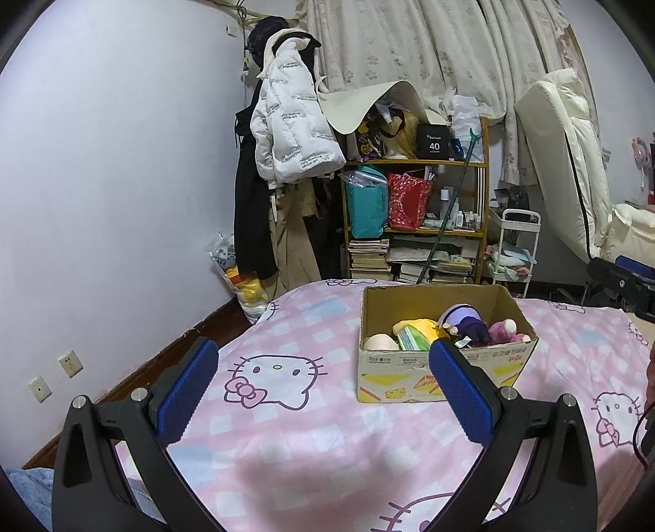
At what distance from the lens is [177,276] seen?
40.03 inches

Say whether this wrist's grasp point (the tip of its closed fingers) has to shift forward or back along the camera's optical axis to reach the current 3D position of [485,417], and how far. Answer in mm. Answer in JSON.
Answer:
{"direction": "back", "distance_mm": 75}

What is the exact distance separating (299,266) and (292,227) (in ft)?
0.642

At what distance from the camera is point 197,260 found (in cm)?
111.0

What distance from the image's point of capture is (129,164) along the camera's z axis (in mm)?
730

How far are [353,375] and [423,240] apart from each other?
3.091 ft

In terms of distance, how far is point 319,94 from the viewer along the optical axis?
1008mm

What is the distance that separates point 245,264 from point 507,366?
1.067m

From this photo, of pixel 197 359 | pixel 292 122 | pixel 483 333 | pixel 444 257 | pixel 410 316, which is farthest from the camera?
pixel 444 257

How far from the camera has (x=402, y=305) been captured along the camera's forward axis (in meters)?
0.392

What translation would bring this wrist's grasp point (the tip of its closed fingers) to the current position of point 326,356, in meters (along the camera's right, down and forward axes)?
(0.005, 0.117, 0.281)

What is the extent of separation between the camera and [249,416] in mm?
302

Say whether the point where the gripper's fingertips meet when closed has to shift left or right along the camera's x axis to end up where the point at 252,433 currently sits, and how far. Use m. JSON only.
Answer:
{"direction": "left", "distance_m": 0.095}

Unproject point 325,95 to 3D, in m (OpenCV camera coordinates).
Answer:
(0.008, -0.836, 1.031)

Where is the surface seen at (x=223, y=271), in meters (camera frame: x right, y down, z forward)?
(-0.477, 0.023, 1.134)

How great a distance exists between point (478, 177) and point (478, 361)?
117.7 cm

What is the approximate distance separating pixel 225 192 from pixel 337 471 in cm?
127.1

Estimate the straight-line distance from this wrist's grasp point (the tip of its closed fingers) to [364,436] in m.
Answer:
0.229

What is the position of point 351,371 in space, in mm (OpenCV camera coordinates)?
(43, 163, 368)

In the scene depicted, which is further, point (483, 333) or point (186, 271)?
point (186, 271)

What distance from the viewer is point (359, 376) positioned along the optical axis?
0.286 meters

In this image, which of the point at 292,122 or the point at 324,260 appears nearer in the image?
the point at 292,122

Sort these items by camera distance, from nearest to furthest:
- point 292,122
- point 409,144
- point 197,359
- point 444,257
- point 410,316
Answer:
point 197,359, point 410,316, point 292,122, point 409,144, point 444,257

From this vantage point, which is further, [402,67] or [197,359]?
[402,67]

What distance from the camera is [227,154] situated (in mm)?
1165

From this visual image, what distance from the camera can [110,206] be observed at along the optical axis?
69.3cm

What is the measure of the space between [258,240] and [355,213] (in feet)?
1.466
